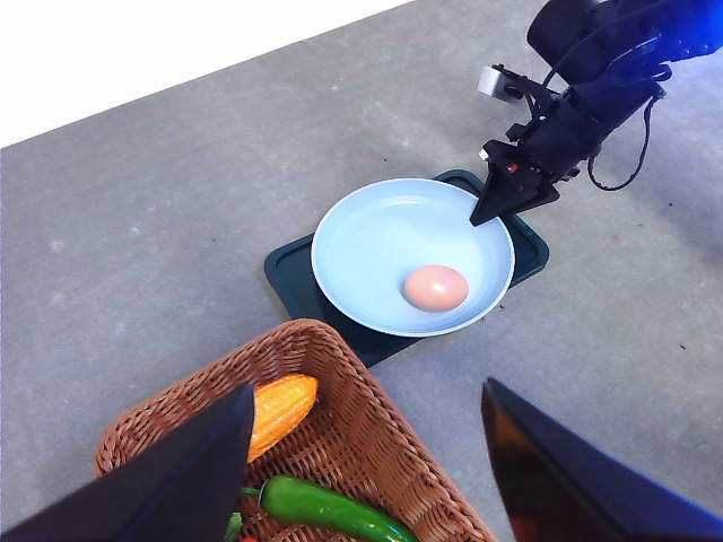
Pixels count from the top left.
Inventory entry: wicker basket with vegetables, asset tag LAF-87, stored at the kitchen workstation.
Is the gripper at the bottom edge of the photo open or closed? The gripper is open.
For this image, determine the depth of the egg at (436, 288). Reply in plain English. In camera coordinates, the egg at (436, 288) has a depth of 487 millimetres.
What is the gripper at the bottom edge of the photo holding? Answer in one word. Nothing
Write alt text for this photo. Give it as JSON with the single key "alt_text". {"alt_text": "A robot's wrist view of a grey surface with a pale blue plate holding an egg on a dark tray, a second robot arm at the plate's edge, and a wicker basket of toy-like vegetables."}
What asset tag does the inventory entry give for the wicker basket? The asset tag given for the wicker basket is LAF-87.
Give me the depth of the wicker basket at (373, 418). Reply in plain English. The wicker basket at (373, 418) appears at a camera distance of 393 millimetres.
